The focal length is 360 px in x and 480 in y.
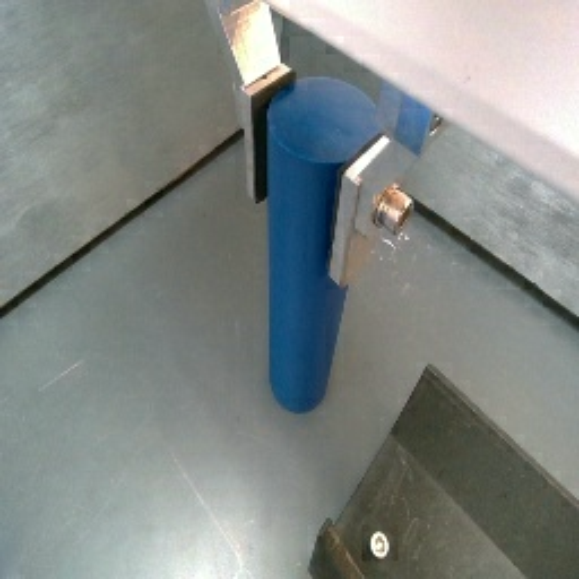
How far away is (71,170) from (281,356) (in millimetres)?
216

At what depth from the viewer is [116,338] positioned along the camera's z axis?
0.850 ft

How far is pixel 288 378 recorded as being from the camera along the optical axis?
0.686ft

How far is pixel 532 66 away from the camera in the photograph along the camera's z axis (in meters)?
0.059

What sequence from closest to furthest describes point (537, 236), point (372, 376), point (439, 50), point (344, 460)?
point (439, 50)
point (344, 460)
point (372, 376)
point (537, 236)

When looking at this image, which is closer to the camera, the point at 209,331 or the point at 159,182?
the point at 209,331

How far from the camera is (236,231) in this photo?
0.309 meters

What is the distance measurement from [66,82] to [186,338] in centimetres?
18.4

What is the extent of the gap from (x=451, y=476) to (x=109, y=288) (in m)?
0.260

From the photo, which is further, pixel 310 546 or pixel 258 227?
pixel 258 227

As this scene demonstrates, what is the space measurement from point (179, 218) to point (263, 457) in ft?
0.588

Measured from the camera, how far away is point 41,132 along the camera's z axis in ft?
0.896

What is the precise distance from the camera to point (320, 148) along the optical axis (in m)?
0.127

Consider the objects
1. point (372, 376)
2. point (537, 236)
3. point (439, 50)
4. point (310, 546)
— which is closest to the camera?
point (439, 50)

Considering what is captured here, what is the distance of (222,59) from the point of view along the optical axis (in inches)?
13.86

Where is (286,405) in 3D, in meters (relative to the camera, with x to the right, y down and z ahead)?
(0.002, 0.055, 0.229)

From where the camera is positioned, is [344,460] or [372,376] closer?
[344,460]

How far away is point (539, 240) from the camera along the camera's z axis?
26.6 centimetres

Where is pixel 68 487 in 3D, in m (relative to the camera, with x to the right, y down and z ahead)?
(-0.128, 0.088, 0.211)

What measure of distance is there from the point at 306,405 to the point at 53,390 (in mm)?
173

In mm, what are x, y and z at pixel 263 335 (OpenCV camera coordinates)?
(-14, 24, 260)

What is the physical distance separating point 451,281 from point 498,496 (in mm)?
131

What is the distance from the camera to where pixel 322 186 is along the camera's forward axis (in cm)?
12.9
